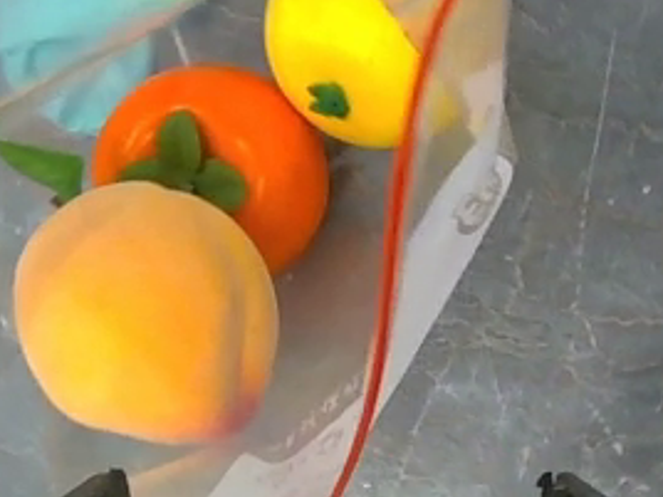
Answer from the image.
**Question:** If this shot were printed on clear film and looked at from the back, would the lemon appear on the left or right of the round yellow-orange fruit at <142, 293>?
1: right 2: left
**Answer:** 2

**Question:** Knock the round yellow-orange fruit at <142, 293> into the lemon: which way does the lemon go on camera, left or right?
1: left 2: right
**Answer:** 2

